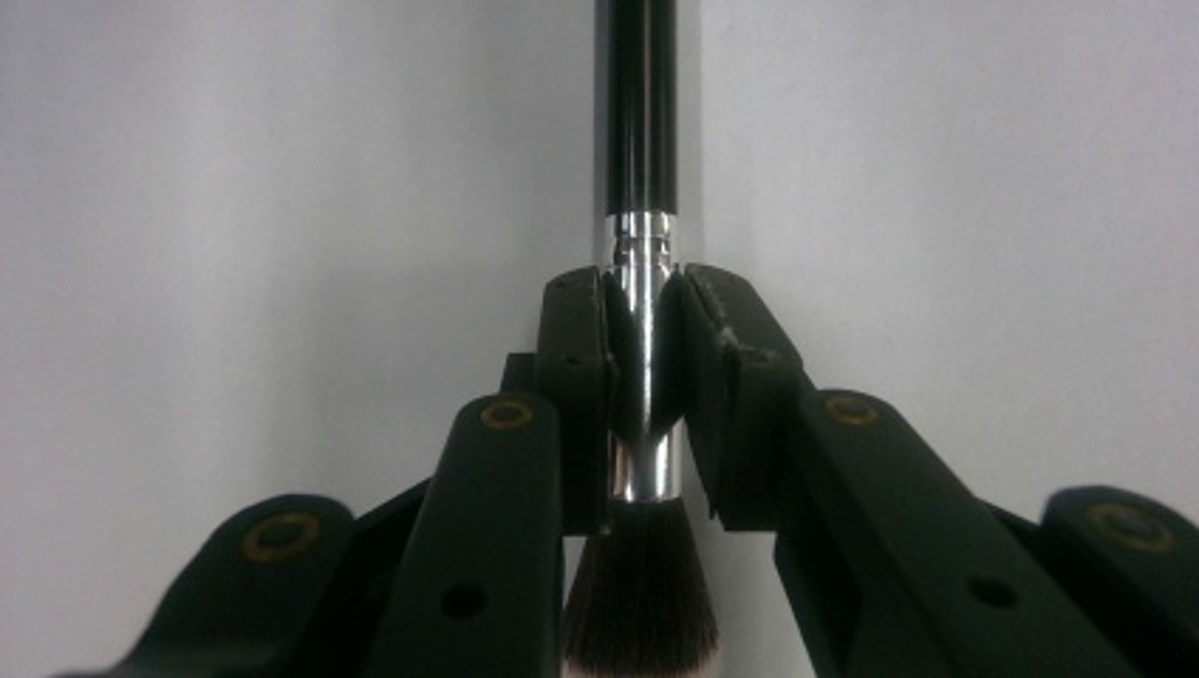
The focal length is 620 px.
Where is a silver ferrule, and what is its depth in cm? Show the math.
Pixel: (637, 233)
Opposite edges: (640, 212), (646, 501)
Span in the image = sqrt((646 - 640)^2 + (501 - 212)^2) = 289 px
Physical span: about 4.5 cm
Depth = focal length * physical span / span in the image = 620 * 4.5 / 289 = 9.7 cm
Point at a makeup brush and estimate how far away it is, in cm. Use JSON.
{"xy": [637, 631], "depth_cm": 8.7}
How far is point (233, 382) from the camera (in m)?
0.114
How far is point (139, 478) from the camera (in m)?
0.113
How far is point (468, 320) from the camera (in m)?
0.113
